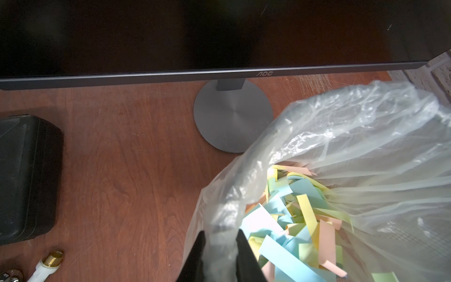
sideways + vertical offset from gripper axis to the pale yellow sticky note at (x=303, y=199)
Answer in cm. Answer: 9.5 cm right and 5.2 cm down
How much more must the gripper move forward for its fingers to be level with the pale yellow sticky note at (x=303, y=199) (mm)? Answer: 77 mm
